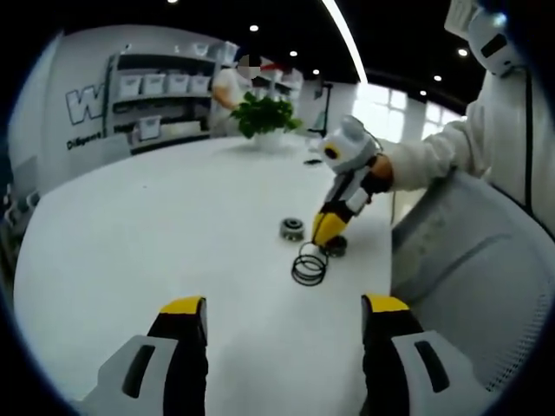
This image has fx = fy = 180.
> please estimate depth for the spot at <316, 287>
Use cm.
21.0 cm
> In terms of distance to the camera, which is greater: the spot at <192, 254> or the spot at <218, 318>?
the spot at <192, 254>
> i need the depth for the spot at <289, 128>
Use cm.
84.4 cm
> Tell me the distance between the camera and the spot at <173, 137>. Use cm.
200.9 cm
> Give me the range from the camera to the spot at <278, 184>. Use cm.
49.7 cm
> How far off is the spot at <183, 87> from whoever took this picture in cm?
162.8 cm
